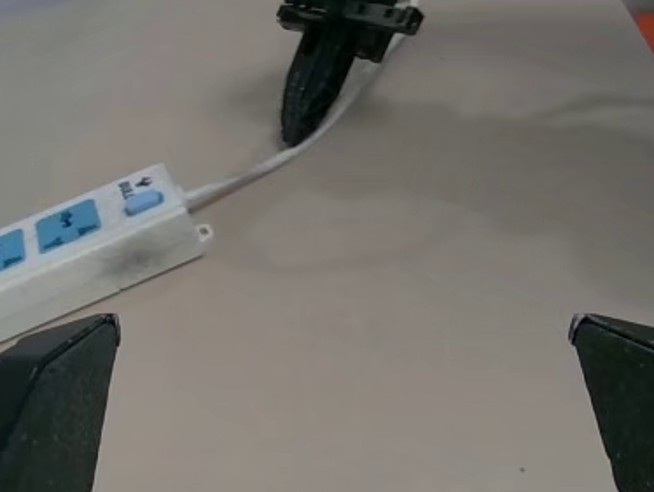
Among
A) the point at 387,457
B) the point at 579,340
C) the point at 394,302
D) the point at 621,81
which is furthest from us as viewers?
the point at 621,81

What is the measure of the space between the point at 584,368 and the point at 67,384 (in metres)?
0.07

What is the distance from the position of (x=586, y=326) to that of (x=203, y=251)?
0.946 feet

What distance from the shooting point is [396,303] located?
0.32 meters

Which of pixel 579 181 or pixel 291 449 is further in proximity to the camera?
pixel 579 181

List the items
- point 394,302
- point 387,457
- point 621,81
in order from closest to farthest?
point 387,457 → point 394,302 → point 621,81

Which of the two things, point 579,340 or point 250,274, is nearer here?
point 579,340

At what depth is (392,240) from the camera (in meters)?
0.35

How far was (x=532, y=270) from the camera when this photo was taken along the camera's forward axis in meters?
0.31

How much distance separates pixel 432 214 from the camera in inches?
14.09

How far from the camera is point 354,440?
0.867 ft

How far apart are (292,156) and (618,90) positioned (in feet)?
0.62

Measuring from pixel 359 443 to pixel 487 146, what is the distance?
0.20m

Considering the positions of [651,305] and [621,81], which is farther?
[621,81]

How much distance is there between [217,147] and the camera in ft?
1.48

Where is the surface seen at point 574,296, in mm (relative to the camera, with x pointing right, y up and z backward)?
(104, -22, -298)

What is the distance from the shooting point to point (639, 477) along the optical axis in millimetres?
88

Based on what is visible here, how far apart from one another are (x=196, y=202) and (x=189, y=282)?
2.60 inches

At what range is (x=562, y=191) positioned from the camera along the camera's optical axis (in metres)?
0.35

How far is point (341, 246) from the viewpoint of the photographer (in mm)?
353

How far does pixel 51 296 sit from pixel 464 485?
22.8cm

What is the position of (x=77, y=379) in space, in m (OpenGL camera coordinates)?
(-0.031, -0.017, -0.084)

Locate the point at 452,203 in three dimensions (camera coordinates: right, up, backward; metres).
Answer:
(0.063, 0.021, -0.361)
